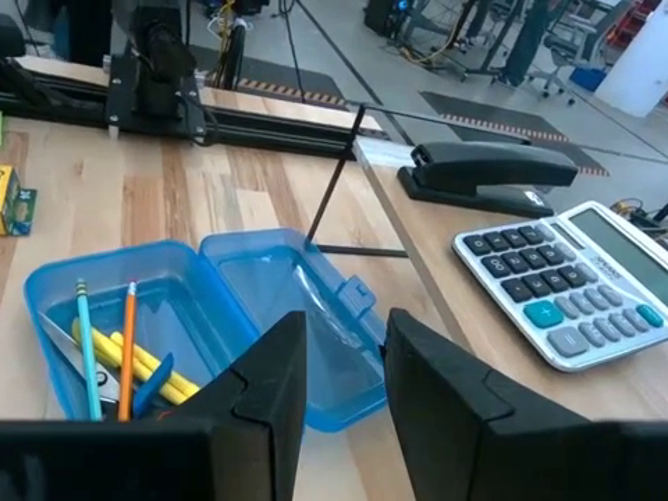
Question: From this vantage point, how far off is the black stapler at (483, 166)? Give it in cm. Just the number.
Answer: 38.8

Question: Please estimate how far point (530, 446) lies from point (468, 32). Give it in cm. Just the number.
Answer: 497.2

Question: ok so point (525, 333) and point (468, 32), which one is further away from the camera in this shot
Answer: point (468, 32)

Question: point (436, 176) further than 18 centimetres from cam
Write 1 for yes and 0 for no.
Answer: 1

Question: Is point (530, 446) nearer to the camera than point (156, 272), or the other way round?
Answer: point (530, 446)

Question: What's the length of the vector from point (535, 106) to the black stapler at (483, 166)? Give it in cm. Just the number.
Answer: 448.2

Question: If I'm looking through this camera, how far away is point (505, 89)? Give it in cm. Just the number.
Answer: 446.5

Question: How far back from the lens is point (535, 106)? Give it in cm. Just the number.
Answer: 432.2

